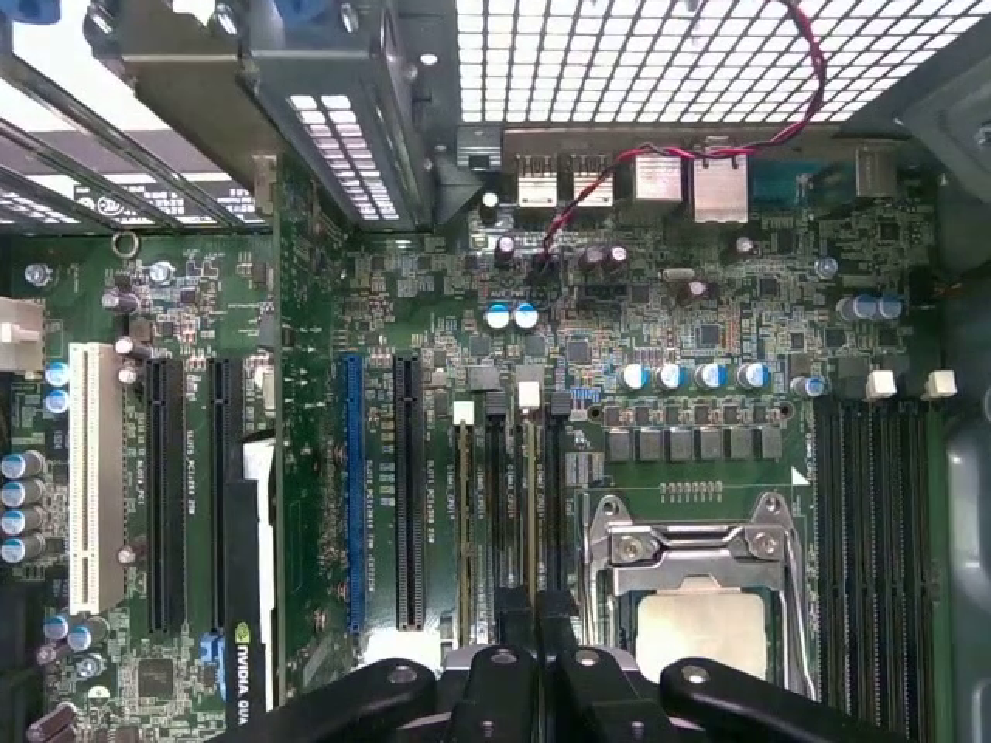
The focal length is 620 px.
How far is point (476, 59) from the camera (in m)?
0.14
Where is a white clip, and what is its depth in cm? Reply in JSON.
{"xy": [528, 397], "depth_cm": 19.1}
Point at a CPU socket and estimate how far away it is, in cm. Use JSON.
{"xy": [700, 618], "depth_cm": 20.2}
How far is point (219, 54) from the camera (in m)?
0.10
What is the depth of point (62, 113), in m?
0.12
